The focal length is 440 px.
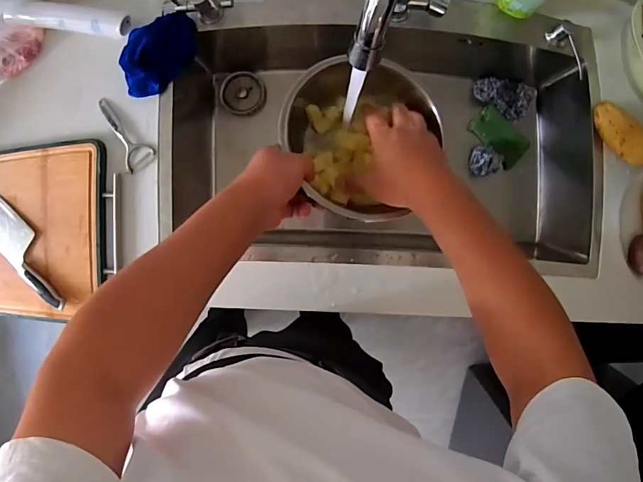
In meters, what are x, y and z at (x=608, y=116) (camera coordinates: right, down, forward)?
(0.463, -0.215, 0.574)

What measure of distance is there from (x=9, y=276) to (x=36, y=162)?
0.702 ft

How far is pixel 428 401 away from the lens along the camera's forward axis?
1396 millimetres

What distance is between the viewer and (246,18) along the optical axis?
0.644 meters

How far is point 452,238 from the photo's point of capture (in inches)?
17.14

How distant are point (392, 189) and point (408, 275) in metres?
0.214

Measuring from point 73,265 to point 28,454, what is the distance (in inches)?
19.99

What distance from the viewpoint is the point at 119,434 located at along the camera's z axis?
274mm

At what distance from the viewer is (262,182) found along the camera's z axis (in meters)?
0.441

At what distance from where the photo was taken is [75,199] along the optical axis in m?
0.642

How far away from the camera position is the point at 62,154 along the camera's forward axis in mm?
630

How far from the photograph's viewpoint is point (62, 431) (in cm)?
24.3

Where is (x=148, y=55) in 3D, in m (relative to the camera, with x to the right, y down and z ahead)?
(-0.253, -0.294, 0.591)

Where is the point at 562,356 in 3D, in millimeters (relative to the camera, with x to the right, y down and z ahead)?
(214, 92, 331)

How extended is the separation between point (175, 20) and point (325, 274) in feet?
1.547

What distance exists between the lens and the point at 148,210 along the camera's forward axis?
0.658m
